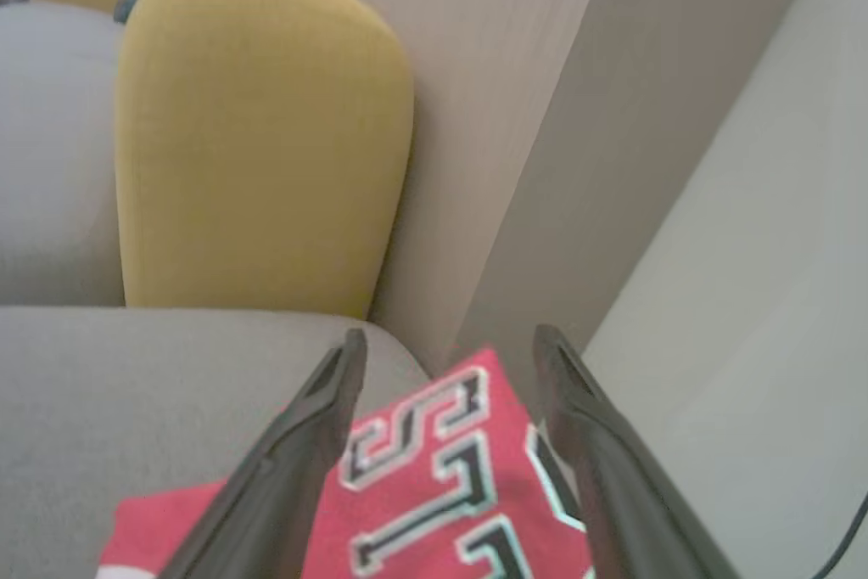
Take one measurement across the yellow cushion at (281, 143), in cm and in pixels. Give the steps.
True span: about 29.9 cm
Endpoints: (115, 143), (411, 143)
Span in the image = 411 - 115 = 296 px
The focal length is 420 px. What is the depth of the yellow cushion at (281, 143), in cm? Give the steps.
Distance = focal length * true span / span in the image = 420 * 29.9 / 296 = 42.4 cm
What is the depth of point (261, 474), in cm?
6.8
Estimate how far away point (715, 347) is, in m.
0.459
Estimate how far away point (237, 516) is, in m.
0.061
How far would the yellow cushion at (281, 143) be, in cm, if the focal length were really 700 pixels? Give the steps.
Distance = focal length * true span / span in the image = 700 * 29.9 / 296 = 70.7 cm
